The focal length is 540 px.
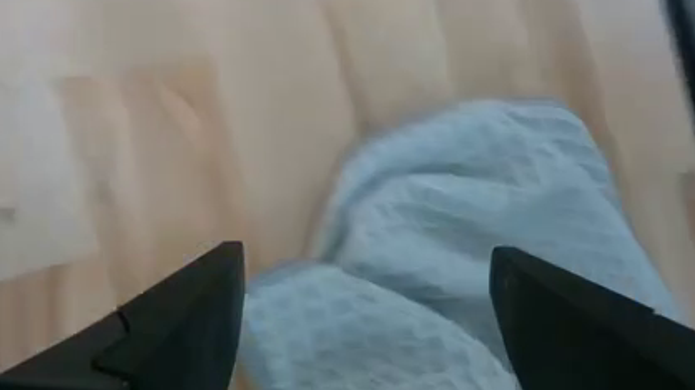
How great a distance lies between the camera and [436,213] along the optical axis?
6.65 inches

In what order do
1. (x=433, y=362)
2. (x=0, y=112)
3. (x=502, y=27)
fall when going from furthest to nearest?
(x=502, y=27) > (x=433, y=362) > (x=0, y=112)

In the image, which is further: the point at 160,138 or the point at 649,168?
the point at 649,168

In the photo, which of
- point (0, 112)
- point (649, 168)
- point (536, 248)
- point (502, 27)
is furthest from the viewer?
point (649, 168)

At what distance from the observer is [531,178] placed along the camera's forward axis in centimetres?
17.0

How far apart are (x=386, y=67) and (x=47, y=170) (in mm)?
112

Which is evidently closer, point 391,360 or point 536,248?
point 391,360

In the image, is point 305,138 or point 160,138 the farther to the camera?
point 305,138

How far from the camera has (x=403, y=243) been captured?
159 mm

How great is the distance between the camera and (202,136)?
156 millimetres

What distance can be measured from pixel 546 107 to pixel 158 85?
5.25 inches

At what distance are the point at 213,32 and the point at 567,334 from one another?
127 mm

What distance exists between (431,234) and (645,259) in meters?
0.076

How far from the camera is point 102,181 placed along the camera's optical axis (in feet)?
0.467

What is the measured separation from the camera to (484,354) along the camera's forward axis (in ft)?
0.524

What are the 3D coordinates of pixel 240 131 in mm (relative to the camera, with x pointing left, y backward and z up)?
(33, -162, 19)

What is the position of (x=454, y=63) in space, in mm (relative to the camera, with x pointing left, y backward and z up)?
(-40, -202, 49)

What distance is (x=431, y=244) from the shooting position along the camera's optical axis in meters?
0.164

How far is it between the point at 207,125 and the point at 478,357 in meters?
0.104

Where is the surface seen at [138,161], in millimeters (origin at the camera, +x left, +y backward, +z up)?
(58, -147, 9)

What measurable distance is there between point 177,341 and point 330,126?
0.376ft

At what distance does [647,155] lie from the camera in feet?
0.827

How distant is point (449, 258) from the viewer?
165 millimetres
